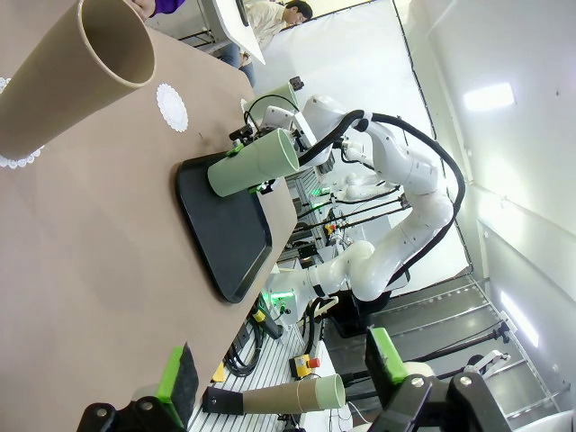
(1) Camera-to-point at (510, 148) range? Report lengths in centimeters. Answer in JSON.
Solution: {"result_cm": 253}
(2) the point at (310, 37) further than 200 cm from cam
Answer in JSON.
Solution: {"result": true}
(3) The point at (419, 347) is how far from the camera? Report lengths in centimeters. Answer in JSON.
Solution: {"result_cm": 311}
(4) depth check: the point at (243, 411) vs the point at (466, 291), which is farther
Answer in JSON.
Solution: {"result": "point at (466, 291)"}
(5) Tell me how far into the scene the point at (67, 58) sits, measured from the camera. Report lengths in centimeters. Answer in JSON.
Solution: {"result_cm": 15}
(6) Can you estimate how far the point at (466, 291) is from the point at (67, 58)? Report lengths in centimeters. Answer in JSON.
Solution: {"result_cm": 434}
